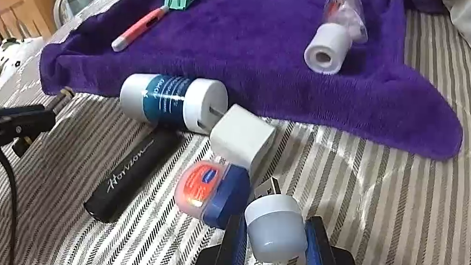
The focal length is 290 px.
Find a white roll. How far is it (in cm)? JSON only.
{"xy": [326, 52], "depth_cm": 19.6}
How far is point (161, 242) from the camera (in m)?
0.151
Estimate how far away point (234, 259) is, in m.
0.093
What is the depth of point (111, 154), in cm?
19.5
